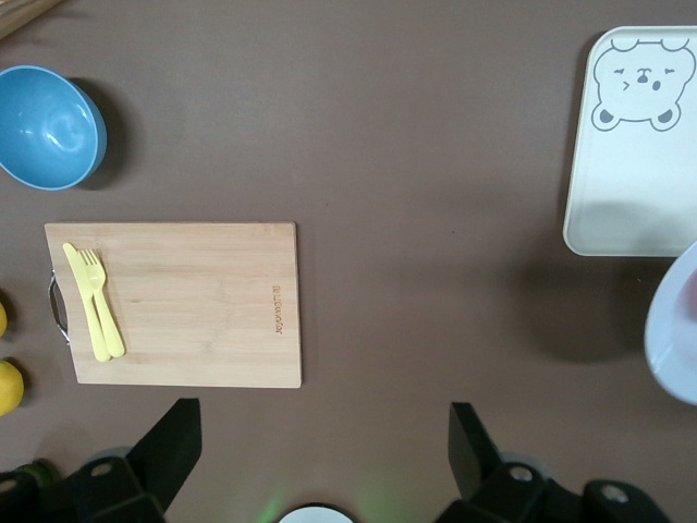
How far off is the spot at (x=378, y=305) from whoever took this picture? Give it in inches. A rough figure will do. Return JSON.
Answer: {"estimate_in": 23}
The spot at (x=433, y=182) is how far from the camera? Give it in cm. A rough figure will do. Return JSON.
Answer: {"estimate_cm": 53}
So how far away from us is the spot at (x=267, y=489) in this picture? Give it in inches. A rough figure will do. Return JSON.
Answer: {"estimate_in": 26}
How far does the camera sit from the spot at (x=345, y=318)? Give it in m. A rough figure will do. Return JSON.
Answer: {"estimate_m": 0.59}
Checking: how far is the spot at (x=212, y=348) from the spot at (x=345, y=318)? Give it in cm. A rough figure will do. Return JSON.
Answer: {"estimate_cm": 19}
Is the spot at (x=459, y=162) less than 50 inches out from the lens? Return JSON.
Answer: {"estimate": true}
